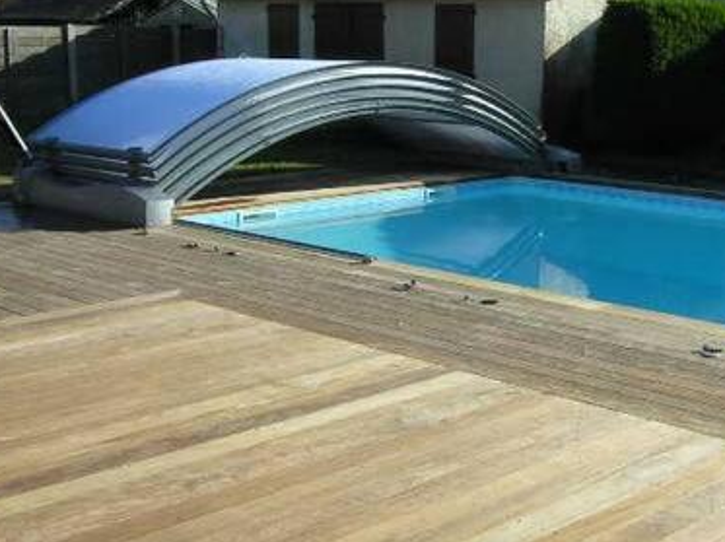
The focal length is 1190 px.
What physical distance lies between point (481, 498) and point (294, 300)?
3321mm

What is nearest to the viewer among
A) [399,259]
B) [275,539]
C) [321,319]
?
[275,539]

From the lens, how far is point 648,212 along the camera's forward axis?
12796 millimetres

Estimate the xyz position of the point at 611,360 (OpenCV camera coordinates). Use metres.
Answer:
(1.18, 0.43, 5.56)

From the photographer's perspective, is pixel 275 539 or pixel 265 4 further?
pixel 265 4

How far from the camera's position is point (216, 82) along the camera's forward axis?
39.3 feet

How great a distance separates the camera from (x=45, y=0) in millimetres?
25752

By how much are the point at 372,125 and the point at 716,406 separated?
12970mm

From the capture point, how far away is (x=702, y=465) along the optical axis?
13.2ft

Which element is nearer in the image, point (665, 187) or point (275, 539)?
point (275, 539)

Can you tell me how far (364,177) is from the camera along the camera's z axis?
13.7 metres

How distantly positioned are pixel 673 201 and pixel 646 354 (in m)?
7.48

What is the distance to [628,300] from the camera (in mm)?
9685

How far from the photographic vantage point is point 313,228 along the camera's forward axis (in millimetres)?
11859

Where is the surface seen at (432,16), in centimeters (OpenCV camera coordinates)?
(104, -375, 1742)

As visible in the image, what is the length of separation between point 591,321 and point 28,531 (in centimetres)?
365

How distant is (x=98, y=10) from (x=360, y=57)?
795 cm

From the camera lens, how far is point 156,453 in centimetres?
418

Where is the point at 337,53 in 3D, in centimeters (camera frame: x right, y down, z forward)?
(-37, -345, 1897)

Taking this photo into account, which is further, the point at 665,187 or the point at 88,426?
the point at 665,187

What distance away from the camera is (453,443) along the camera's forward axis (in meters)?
4.24

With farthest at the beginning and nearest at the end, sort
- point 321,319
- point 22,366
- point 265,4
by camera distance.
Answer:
point 265,4 > point 321,319 > point 22,366

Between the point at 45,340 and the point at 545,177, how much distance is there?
29.8ft
